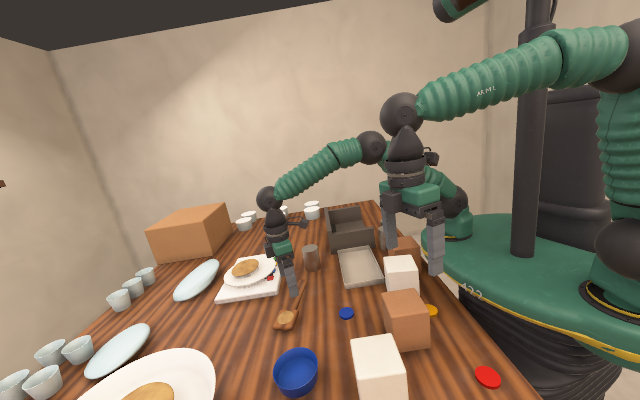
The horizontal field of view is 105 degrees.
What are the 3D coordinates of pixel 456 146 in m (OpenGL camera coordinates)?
(1.366, 0.535, -2.500)

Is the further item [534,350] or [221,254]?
[221,254]

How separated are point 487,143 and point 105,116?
12.056 ft

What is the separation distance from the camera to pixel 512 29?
1.979m

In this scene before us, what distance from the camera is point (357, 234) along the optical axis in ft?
3.538

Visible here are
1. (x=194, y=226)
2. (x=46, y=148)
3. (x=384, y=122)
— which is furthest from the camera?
(x=46, y=148)

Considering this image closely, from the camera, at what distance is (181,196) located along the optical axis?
2.560 m

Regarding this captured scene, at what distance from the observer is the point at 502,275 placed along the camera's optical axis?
576mm

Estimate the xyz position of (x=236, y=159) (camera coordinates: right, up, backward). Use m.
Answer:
(-0.827, 0.401, -2.473)

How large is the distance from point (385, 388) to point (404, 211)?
0.321 m

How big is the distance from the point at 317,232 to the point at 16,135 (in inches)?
93.09

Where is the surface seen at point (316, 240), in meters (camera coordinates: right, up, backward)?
(-0.018, -0.206, -1.270)

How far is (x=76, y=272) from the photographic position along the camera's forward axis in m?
2.105

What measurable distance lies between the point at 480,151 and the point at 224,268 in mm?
2602

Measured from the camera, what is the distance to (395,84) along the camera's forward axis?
7.629ft

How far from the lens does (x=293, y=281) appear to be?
0.679 meters

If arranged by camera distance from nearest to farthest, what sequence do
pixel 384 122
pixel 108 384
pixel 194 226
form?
pixel 384 122 < pixel 108 384 < pixel 194 226

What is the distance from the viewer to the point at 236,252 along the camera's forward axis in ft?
4.227

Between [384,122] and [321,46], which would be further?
[321,46]

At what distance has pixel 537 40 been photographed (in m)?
0.348

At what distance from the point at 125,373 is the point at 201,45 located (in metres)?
2.458

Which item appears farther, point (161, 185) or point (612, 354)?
point (161, 185)

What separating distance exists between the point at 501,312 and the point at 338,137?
2.032 metres
